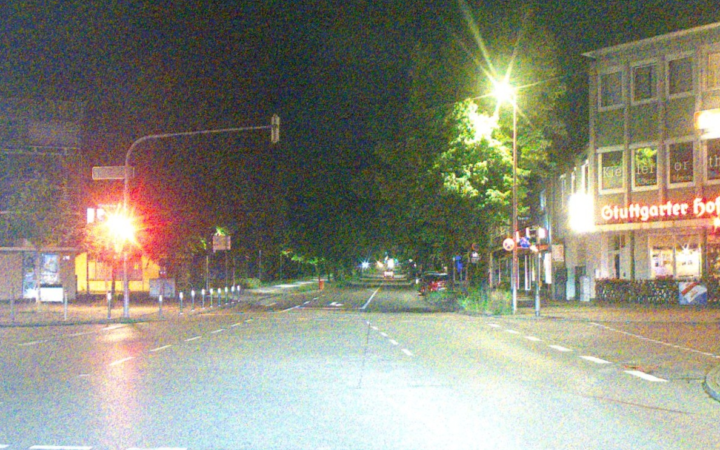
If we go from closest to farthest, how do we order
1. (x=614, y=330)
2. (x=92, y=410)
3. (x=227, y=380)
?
(x=92, y=410) < (x=227, y=380) < (x=614, y=330)

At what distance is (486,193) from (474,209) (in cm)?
91

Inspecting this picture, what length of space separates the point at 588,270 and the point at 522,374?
34.7 metres

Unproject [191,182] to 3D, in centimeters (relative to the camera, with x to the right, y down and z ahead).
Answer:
(-982, -238, 5739)

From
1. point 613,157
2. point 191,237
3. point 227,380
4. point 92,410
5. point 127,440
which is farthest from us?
point 191,237

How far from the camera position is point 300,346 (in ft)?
67.1

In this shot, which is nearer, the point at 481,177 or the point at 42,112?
the point at 481,177

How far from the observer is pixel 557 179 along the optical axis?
169 ft

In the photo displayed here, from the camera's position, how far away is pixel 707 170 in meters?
36.9

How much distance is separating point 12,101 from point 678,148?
33.6m

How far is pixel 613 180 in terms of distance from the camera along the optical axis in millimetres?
40207

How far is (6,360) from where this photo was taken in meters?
17.3

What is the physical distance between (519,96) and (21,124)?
27.4 m

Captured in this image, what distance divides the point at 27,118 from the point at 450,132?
24382 millimetres

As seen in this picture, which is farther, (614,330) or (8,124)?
(8,124)

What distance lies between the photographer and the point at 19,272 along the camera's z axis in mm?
52600

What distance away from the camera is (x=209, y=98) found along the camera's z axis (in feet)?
202

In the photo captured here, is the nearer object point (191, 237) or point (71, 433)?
point (71, 433)

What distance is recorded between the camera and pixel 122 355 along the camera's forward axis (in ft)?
58.5

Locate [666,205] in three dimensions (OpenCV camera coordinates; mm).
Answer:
(11885, -713, 37836)

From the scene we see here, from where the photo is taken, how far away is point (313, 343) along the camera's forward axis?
70.2 ft

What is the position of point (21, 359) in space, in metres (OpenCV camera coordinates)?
(-6.00, 2.28, 17.37)

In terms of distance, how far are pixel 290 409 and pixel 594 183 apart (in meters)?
31.8
